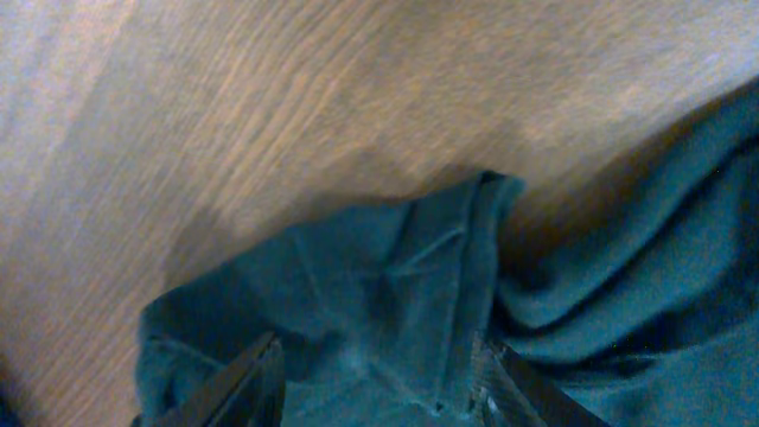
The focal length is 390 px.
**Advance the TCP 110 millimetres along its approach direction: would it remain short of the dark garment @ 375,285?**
no

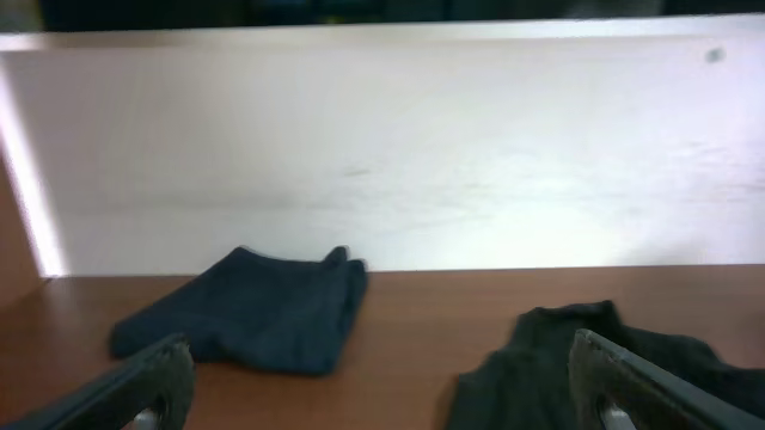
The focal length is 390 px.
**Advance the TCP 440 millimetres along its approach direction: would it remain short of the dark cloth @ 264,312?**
no

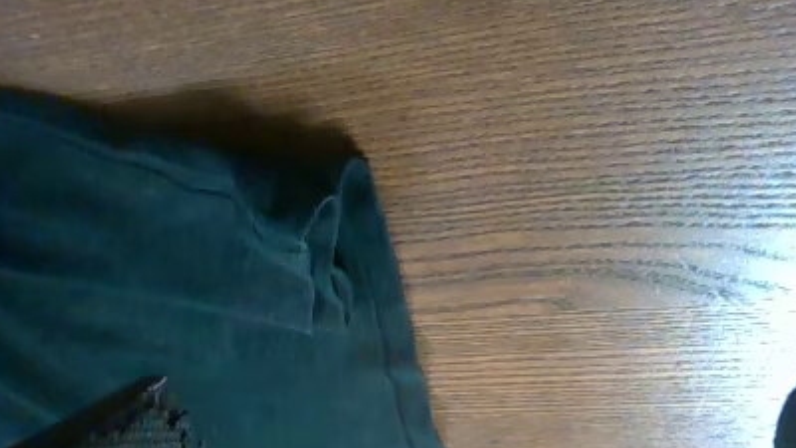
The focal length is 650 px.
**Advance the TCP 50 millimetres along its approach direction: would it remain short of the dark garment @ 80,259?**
yes

